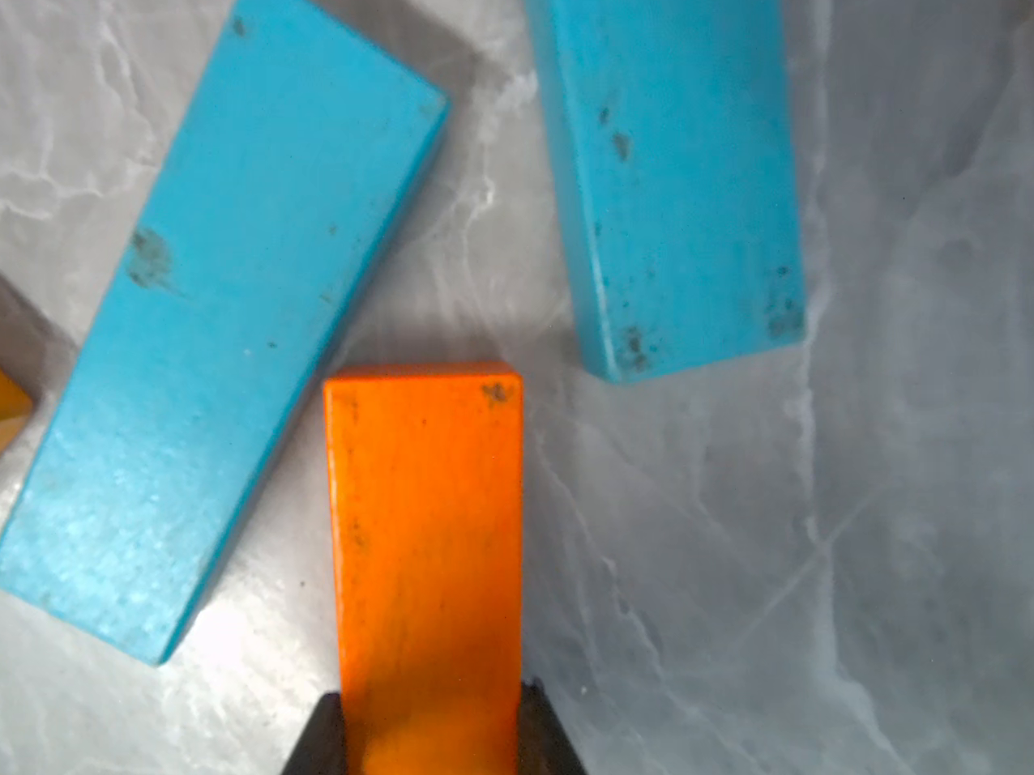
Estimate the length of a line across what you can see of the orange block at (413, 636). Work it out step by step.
Actual size ≈ 2.8 cm
Edge pixels: (339, 636), (520, 636)
Apparent size = 520 - 339 = 181 px
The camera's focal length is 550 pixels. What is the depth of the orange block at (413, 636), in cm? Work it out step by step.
Distance from the camera = focal length · actual size / apparent size = 550 · 2.8 / 181 = 8.5 cm
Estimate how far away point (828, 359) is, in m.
0.10
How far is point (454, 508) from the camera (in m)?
0.08
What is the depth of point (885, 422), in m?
0.10
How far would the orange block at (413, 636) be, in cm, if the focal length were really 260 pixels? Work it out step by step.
Distance from the camera = focal length · actual size / apparent size = 260 · 2.8 / 181 = 4.0 cm
